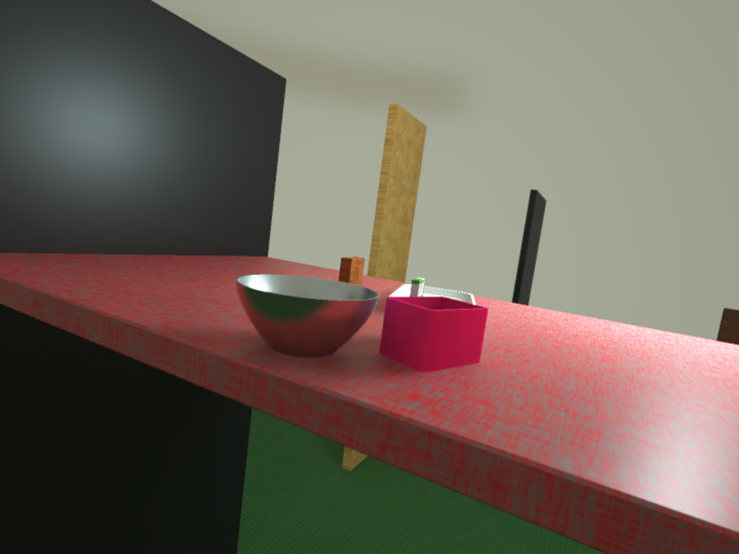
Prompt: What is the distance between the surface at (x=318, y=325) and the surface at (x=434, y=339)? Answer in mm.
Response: About 87 mm

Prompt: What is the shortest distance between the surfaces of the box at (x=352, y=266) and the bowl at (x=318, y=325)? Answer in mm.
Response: About 280 mm

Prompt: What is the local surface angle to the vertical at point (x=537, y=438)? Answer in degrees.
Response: About 90°

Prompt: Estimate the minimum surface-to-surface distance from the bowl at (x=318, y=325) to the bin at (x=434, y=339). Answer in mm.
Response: About 7 mm

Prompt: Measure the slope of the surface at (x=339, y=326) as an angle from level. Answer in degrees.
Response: About 60°

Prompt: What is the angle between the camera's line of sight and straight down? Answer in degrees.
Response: About 84°

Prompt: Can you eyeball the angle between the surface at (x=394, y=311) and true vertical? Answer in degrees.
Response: About 0°

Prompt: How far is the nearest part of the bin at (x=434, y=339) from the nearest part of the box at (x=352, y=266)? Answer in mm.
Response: About 291 mm

